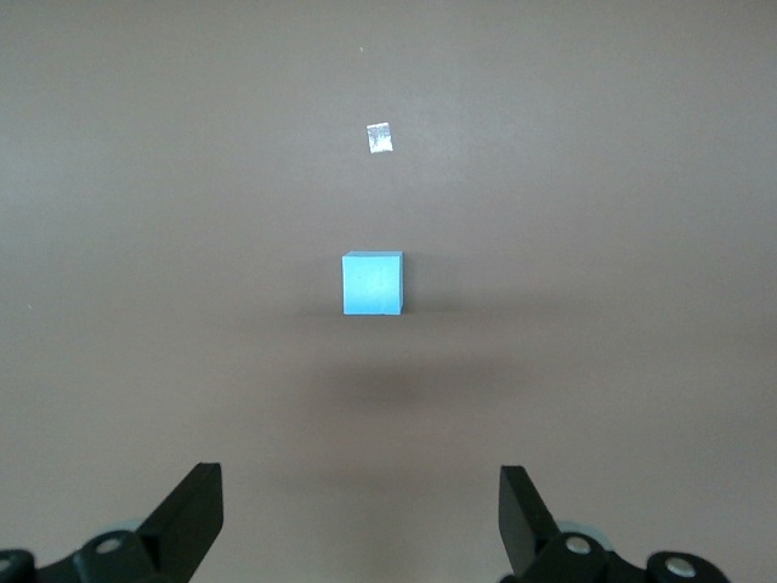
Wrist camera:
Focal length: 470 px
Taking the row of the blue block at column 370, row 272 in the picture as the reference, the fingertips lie below it.
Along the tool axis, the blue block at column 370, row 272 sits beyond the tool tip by 321 millimeters.
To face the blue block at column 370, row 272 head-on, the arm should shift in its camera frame up.
